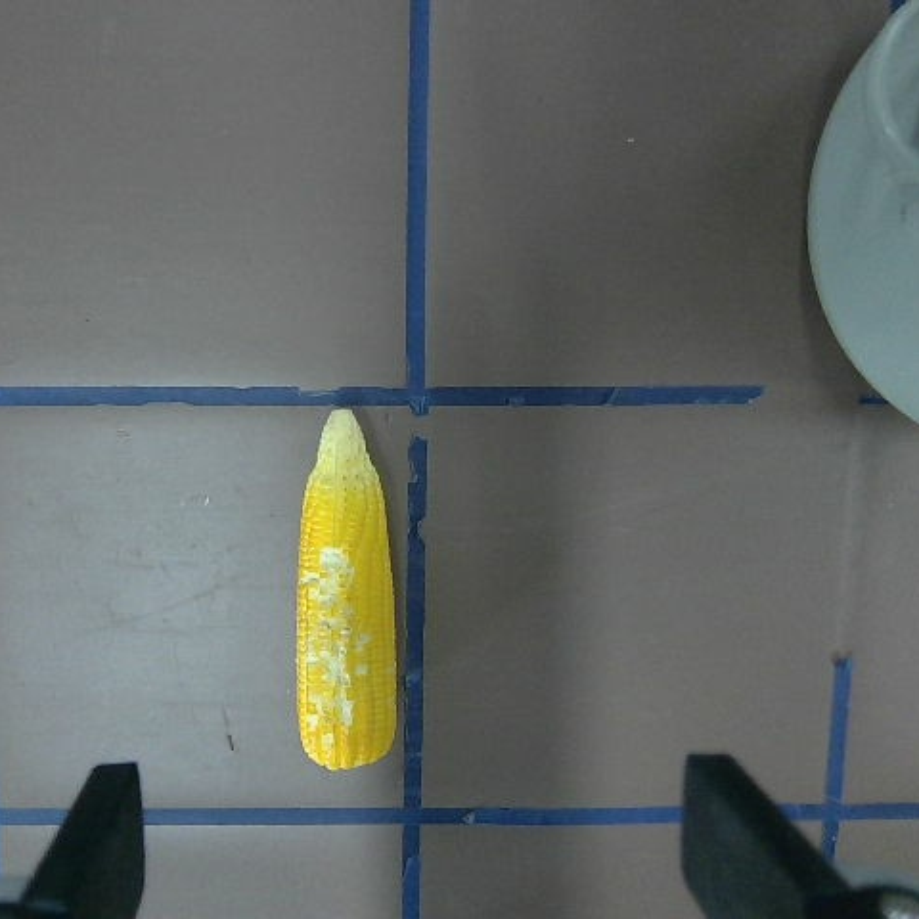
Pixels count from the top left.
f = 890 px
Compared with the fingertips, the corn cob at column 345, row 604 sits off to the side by 1.0 centimeters to the left.
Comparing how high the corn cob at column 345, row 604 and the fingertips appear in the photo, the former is higher.
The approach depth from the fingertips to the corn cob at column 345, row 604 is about 28.0 centimeters.
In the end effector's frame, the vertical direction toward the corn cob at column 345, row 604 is down.
